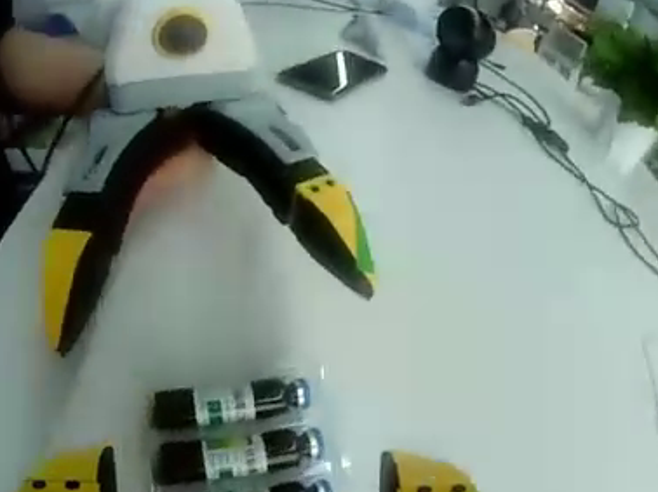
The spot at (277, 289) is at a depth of 0.207 metres.
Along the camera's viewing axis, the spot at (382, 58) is 0.532 metres out.
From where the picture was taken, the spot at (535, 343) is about 0.230 metres away.
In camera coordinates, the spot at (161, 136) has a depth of 0.167 metres.
